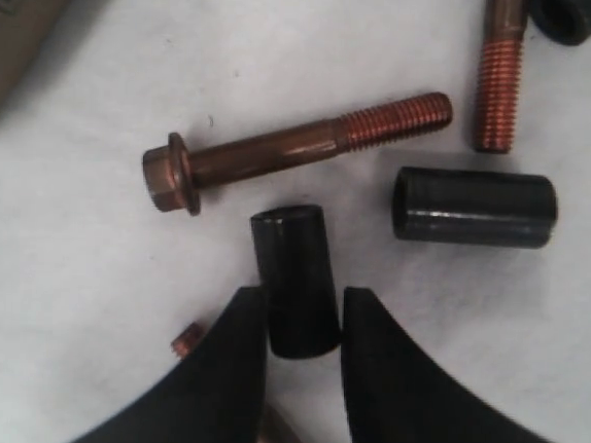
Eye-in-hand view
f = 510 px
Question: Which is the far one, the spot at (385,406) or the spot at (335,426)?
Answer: the spot at (335,426)

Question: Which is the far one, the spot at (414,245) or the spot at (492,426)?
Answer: the spot at (414,245)

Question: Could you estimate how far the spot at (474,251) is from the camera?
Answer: about 13.5 centimetres

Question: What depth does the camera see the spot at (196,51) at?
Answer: about 12.8 centimetres

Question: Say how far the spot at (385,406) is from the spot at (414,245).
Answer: about 6.5 centimetres

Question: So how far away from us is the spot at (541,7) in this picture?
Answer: about 12.0 centimetres

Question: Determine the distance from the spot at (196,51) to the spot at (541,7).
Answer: about 8.5 centimetres

